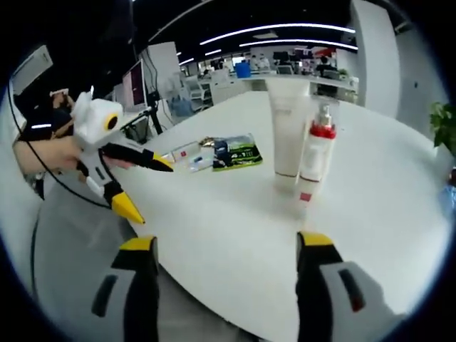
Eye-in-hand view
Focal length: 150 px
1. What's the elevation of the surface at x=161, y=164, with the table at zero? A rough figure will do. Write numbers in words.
three inches
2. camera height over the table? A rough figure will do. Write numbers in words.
eight inches
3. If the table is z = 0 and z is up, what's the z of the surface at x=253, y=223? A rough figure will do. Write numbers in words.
zero inches
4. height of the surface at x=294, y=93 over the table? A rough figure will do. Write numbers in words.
seven inches
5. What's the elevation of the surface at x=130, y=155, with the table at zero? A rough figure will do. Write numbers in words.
five inches
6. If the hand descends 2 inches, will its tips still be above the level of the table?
yes
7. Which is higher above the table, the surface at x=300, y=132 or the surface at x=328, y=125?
the surface at x=328, y=125
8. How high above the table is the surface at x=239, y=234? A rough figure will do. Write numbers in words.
zero inches
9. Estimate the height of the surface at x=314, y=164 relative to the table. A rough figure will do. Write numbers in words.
four inches
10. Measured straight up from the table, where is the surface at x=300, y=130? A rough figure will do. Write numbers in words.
four inches
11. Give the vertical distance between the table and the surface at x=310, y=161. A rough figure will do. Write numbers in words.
four inches
